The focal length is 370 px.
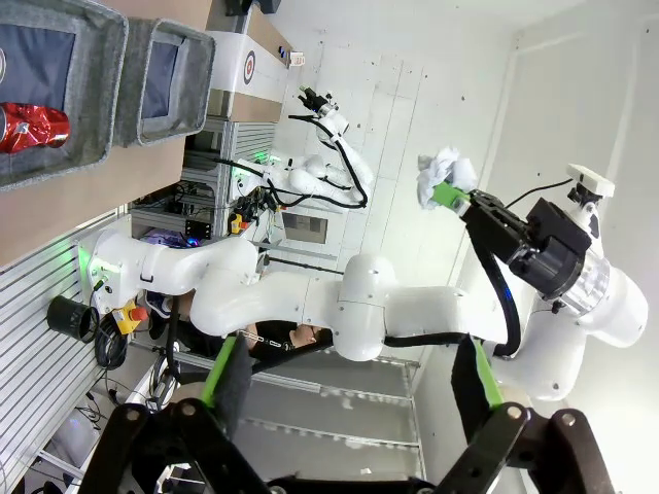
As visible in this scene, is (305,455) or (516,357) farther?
(305,455)

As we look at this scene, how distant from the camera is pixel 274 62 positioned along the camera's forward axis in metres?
2.161

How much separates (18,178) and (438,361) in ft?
13.278

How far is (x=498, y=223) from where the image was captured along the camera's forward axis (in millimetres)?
323

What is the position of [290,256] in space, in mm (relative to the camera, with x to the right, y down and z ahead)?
(-463, 59, 4004)

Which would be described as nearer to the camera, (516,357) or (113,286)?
(516,357)

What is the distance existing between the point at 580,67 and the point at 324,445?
3723 mm

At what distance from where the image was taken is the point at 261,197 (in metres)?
2.327

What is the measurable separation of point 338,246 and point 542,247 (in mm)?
3683

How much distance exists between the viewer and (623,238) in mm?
1543

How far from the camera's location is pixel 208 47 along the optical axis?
70.8cm

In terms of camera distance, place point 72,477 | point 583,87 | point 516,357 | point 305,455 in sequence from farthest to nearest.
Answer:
point 305,455 → point 583,87 → point 72,477 → point 516,357

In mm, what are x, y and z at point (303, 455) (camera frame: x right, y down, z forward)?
(-265, 1758, 2884)

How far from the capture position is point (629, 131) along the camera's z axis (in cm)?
152.5

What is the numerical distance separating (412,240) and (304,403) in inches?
79.29

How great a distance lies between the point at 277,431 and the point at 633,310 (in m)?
3.210

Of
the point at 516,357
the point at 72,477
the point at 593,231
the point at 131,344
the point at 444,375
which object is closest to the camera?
the point at 593,231

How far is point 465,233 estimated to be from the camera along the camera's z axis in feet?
12.514

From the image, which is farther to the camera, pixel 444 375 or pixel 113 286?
pixel 444 375

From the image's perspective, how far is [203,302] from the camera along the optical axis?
28.88 inches

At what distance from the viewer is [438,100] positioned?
340.8cm

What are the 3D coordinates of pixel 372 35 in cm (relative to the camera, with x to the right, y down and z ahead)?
(37.6, -212.3, 324.3)

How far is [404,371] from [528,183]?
2.652m
